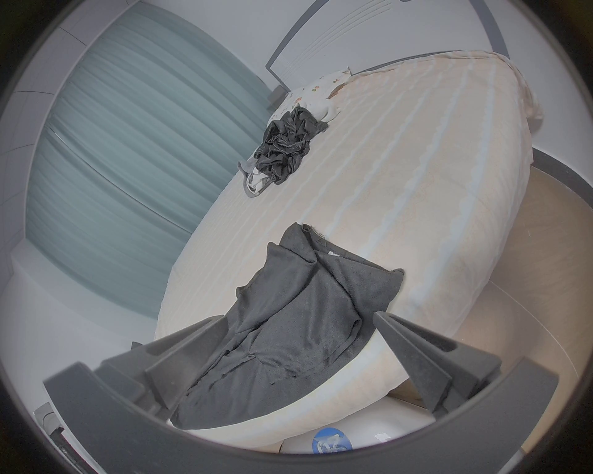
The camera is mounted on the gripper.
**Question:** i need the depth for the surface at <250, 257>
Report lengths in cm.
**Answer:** About 36.0 centimetres

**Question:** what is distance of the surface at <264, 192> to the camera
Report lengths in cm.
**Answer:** About 51.3 centimetres

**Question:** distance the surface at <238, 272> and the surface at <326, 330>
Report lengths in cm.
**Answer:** About 27.0 centimetres

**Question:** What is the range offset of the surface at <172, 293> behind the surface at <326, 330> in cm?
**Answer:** About 69.1 centimetres

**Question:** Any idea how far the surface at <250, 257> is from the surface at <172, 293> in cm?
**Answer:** About 91.0 centimetres

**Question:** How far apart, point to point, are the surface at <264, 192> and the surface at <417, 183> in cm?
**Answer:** About 43.6 centimetres

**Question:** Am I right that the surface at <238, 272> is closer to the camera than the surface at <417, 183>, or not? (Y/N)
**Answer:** N

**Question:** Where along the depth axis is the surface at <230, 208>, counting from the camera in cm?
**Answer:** About 72.9 centimetres

